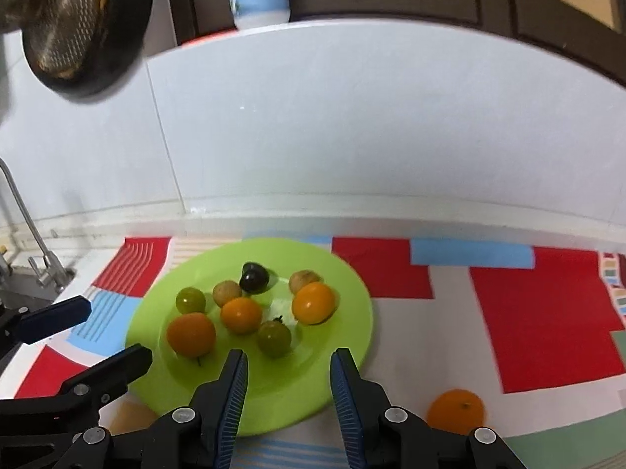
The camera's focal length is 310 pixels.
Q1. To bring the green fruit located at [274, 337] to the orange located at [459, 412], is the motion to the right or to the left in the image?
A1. right

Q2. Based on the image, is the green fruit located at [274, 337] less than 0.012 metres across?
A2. No.

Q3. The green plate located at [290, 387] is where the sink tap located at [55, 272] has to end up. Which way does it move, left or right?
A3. right

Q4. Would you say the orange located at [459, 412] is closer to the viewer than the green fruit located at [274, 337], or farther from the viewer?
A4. closer

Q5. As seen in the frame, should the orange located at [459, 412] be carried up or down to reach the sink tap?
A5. up

